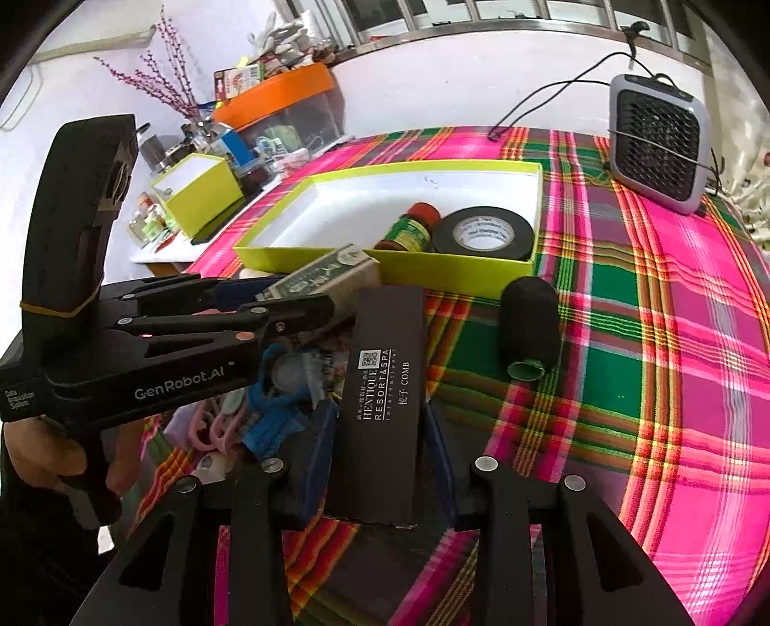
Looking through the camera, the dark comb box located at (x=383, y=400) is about 0.12 m away.
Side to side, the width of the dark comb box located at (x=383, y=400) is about 0.03 m.
